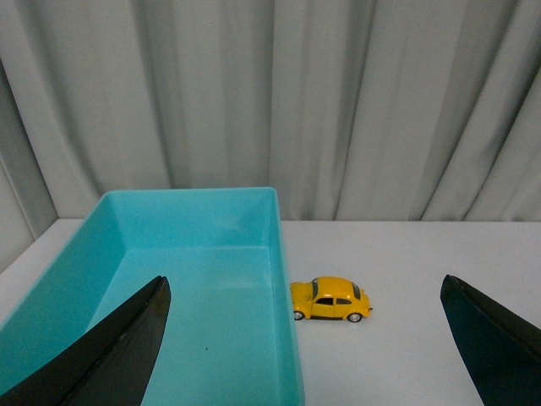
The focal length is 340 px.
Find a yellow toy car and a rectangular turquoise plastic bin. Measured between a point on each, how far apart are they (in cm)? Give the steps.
Yellow toy car: at (335, 298), depth ≈ 38.9 cm
Rectangular turquoise plastic bin: at (228, 353), depth ≈ 36.1 cm
Offset across the image ≈ 13.0 cm
Depth offset = 38.9 - 36.1 = 2.8 cm
Distance = sqrt(offset across the image^2 + depth offset^2) = sqrt(13.0^2 + 2.8^2) = 13.3 cm
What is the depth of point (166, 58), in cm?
44.7
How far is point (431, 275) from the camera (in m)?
0.48
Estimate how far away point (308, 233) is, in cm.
56.0
